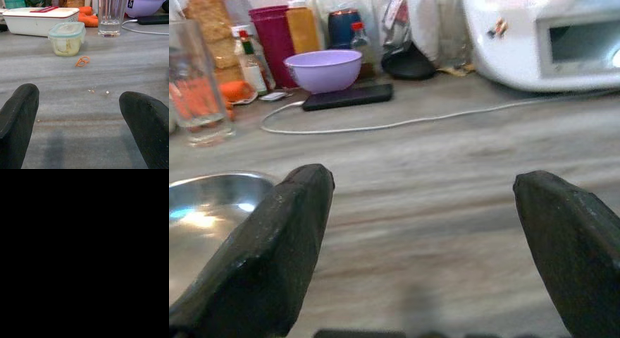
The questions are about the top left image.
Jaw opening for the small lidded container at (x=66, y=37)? 7.0 centimeters
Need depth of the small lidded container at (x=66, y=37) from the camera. 24.8 centimeters
